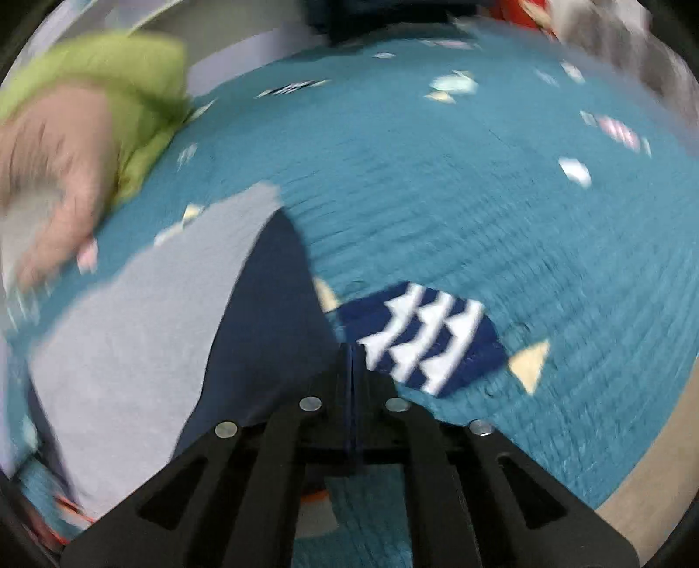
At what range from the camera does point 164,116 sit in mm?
436

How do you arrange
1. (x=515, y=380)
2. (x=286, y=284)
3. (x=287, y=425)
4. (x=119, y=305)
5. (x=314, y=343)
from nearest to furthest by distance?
(x=287, y=425), (x=515, y=380), (x=314, y=343), (x=286, y=284), (x=119, y=305)

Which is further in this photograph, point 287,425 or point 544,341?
point 544,341

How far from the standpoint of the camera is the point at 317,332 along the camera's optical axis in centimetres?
16.0

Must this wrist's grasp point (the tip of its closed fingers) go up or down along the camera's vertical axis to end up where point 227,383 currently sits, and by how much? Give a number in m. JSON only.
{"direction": "down", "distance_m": 0.026}

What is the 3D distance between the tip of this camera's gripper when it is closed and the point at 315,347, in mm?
33

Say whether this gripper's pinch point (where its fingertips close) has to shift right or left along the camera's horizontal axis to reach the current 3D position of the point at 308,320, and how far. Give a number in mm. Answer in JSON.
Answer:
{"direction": "left", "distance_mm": 27}

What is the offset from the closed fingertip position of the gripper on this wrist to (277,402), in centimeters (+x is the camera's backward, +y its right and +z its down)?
(-1.1, -4.2, 3.1)

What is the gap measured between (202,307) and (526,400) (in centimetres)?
23.1

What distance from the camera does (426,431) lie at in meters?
0.064

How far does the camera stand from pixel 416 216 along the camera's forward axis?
19.3cm

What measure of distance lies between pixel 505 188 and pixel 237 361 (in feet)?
0.801

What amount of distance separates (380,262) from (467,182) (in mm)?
109

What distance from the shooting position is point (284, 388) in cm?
14.4

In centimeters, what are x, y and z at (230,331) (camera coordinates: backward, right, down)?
(-17.1, -8.2, 3.2)

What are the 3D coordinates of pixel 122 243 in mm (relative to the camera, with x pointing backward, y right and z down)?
(-289, -334, -60)

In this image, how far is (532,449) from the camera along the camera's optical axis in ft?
0.322

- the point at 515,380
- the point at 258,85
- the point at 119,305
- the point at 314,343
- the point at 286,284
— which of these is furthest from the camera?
the point at 258,85

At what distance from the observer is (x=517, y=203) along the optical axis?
0.591ft

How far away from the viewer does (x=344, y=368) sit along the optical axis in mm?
99

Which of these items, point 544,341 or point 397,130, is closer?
point 544,341

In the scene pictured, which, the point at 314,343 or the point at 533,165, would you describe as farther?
the point at 533,165

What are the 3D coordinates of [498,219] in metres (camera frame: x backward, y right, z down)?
(-0.177, 0.112, -0.049)

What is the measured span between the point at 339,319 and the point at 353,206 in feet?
0.320

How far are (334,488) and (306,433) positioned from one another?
78 mm

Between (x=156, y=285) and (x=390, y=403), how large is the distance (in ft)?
0.827

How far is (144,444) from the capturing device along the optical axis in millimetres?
137
